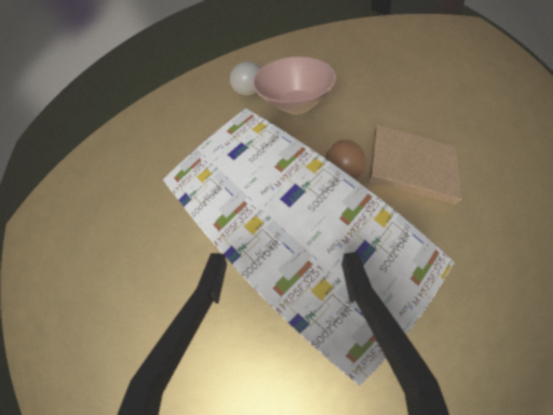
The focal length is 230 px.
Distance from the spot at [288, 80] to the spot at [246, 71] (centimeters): 6
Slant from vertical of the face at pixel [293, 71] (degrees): 32
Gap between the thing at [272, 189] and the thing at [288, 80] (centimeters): 3
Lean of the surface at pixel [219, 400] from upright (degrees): 90
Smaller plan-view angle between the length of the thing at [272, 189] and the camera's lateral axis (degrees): 45
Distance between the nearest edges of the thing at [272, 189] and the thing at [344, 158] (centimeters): 1
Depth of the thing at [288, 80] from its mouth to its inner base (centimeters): 4
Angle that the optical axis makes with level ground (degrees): 65
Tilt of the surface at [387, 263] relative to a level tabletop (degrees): 0
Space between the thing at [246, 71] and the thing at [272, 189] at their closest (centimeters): 8
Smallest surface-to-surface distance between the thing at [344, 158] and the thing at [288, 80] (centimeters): 6
